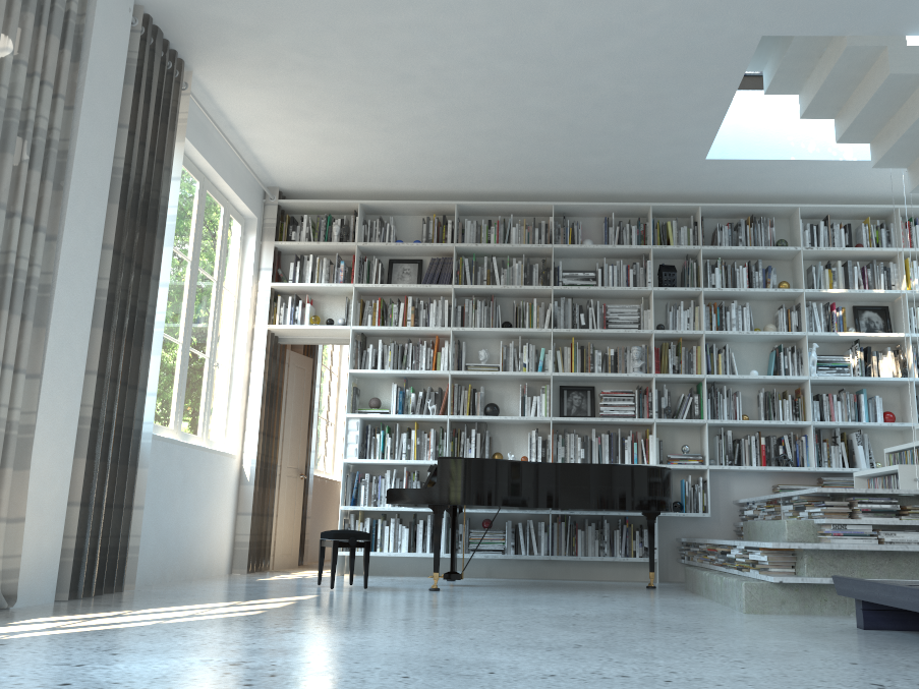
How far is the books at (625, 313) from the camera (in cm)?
773.2
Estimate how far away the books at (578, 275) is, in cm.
782.2
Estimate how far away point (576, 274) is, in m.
7.820
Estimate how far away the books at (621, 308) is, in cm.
773.5
